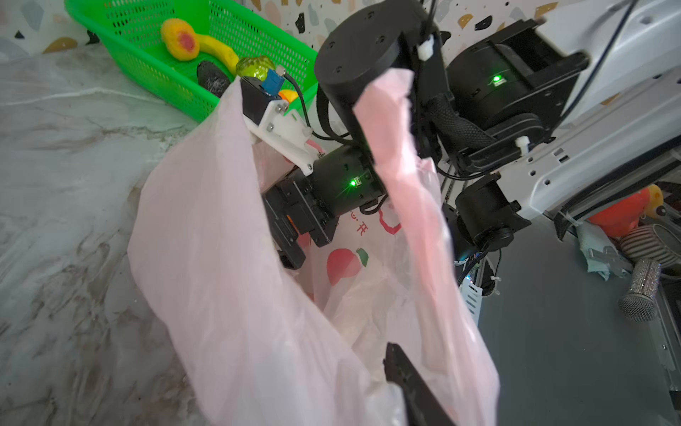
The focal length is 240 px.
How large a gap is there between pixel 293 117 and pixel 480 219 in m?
0.284

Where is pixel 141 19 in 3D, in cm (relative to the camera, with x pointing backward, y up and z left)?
(-44.3, 35.7, 36.0)

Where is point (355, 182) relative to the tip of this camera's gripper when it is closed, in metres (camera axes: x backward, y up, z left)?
(-0.110, 0.085, -0.017)

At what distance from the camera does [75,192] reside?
311 mm

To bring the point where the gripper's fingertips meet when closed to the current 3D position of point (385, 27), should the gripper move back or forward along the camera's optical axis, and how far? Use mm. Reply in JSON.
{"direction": "forward", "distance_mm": 41}

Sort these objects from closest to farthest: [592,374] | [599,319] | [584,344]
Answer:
[592,374], [584,344], [599,319]

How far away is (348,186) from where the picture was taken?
20.7cm

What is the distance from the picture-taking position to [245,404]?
0.079 metres

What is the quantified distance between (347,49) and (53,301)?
36.6 centimetres

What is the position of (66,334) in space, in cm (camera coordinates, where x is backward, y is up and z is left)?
(-24.0, -10.2, 27.3)

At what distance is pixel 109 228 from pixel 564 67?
46.5 centimetres

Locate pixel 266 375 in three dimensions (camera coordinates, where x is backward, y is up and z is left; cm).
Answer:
(-8.2, -4.8, 2.4)

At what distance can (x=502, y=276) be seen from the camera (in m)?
0.455

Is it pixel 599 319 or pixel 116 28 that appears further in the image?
pixel 599 319

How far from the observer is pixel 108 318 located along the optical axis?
0.841 feet

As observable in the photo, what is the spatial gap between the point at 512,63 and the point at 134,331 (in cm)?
41.0

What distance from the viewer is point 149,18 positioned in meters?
0.452

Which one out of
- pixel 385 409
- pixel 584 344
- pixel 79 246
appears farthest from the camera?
pixel 584 344

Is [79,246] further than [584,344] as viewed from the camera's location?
No

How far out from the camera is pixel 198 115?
0.403m

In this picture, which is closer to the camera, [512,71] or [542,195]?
[512,71]

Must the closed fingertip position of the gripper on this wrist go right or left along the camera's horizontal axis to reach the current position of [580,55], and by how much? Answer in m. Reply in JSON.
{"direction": "right", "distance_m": 0.153}

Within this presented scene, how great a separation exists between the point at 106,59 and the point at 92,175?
0.271m

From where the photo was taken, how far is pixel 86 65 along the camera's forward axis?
42.4 cm

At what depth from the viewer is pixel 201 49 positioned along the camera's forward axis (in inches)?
20.50

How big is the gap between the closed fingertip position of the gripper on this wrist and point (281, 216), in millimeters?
126

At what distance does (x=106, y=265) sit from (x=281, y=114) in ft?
0.879
